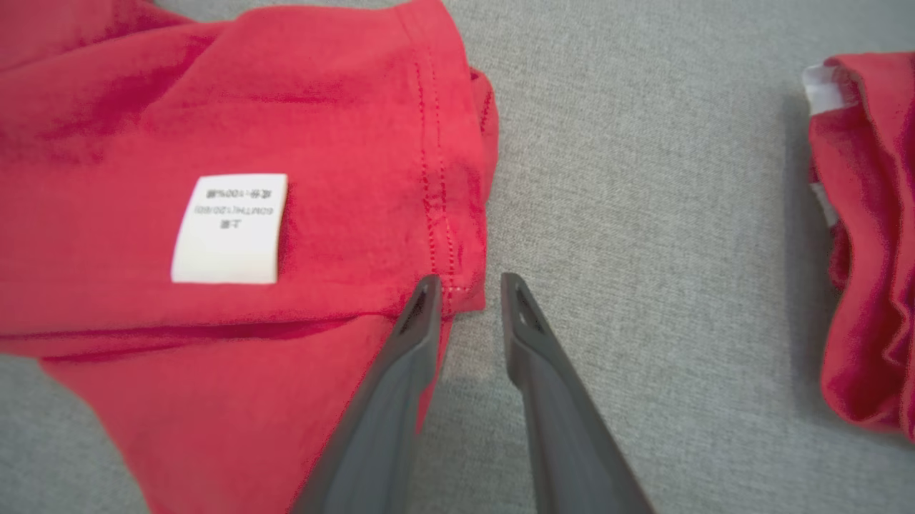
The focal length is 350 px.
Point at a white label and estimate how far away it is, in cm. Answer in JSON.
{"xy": [226, 243], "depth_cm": 9.0}
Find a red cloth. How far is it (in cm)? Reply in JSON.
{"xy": [332, 97], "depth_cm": 10.8}
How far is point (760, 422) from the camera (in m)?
0.118
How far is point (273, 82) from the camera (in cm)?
10.6
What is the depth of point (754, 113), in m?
0.159
